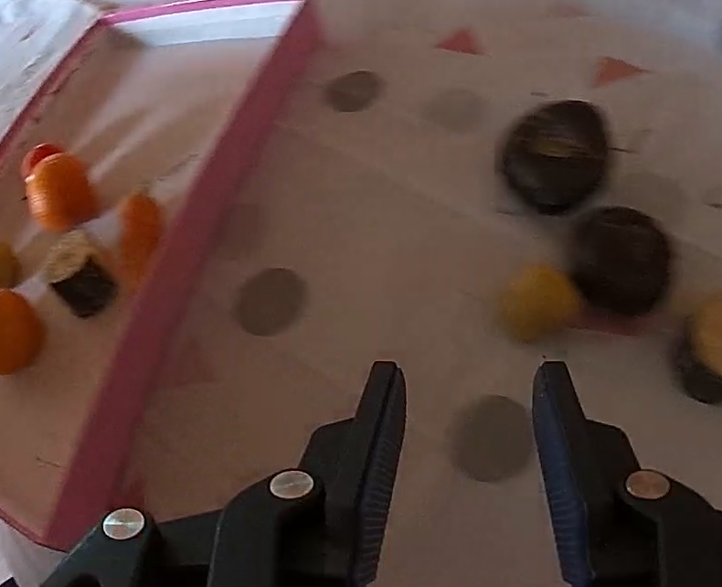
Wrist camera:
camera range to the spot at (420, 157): 10 inches
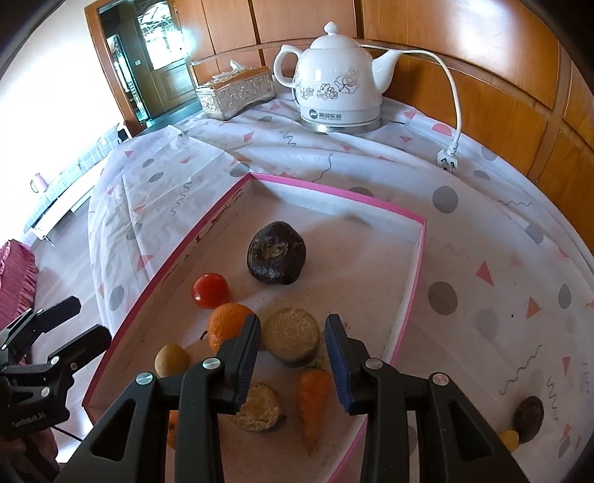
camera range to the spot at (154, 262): 9 inches
